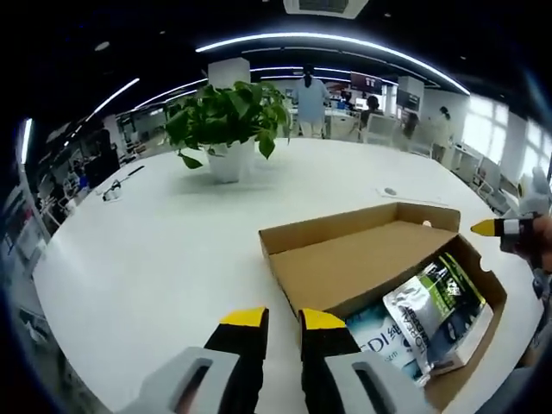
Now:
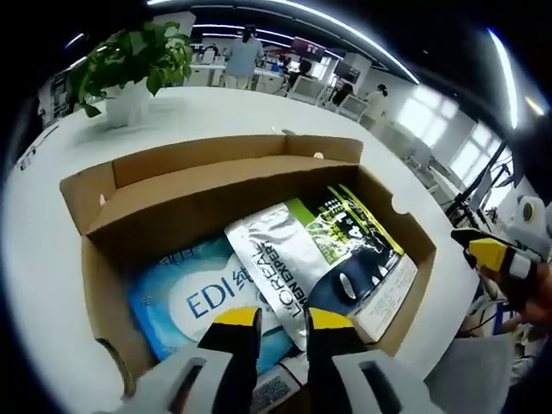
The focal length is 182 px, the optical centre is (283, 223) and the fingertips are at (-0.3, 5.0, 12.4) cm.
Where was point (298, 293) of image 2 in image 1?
[425, 338]
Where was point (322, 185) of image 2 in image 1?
[436, 257]
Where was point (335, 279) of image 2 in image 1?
[445, 327]
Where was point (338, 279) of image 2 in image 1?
[447, 326]
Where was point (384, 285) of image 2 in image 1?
[472, 328]
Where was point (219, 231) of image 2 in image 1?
[379, 300]
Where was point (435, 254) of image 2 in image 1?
[505, 300]
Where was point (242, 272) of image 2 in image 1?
[393, 328]
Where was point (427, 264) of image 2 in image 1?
[499, 308]
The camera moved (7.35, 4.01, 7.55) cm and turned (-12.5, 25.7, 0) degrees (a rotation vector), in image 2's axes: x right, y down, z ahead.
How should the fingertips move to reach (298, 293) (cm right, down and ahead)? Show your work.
In image 1: (425, 338)
Lens distortion: too large to triangulate
Estimated depth ≈ 13.4 cm
Right of the camera ≈ 1.2 cm
Down from the camera ≈ 5.5 cm
Offset = (right, down, depth) - fingertips = (1.2, 5.5, 13.4) - (-0.3, 5.0, 12.4) = (1.5, 0.5, 1.0) cm
Is that point where the fingertips would close? maybe
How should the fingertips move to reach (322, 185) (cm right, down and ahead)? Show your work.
In image 1: (436, 257)
Lens distortion: too large to triangulate
Estimated depth ≈ 19.9 cm
Right of the camera = (x - centre x) · depth / focal length = (322 - 283) · 19.9 / 182 = 4.3 cm
Down from the camera = (y - centre y) · depth / focal length = (185 - 223) · 19.9 / 182 = -4.2 cm
Offset = (right, down, depth) - fingertips = (4.3, -4.2, 19.9) - (-0.3, 5.0, 12.4) = (4.6, -9.2, 7.5) cm
Is that point where the fingertips would close? no
